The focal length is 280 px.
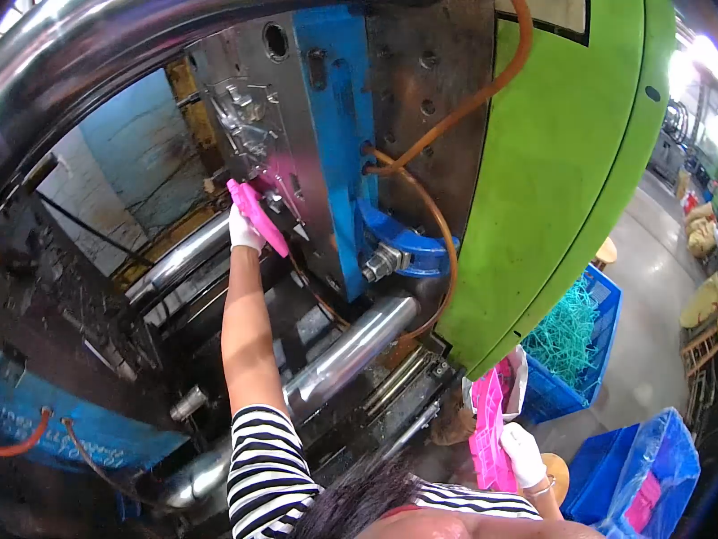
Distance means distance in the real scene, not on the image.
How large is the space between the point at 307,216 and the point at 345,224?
2.93 inches

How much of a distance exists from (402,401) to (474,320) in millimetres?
289

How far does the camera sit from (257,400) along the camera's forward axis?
0.302 m

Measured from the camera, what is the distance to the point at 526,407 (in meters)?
1.175

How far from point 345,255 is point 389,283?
0.540ft

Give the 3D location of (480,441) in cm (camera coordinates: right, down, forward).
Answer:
(18.0, 24.7, 32.0)

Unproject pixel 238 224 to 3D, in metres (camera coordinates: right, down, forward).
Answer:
(-0.228, -0.087, 0.493)

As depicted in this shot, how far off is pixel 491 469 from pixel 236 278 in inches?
20.70

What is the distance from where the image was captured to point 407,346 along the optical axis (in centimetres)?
72.0

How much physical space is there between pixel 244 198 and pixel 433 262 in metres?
0.361

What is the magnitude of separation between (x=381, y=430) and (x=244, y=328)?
0.435 meters

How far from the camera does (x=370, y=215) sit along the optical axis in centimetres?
40.2

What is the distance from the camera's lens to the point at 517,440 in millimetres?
349

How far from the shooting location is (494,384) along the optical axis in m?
0.410

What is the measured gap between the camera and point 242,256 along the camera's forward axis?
0.470 meters

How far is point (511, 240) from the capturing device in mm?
307

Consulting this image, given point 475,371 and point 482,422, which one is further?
point 475,371

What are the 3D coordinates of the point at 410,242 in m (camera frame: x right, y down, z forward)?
(0.071, -0.037, 0.375)

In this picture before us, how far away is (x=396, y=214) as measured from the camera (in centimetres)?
44.8

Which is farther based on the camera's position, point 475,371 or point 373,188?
point 475,371
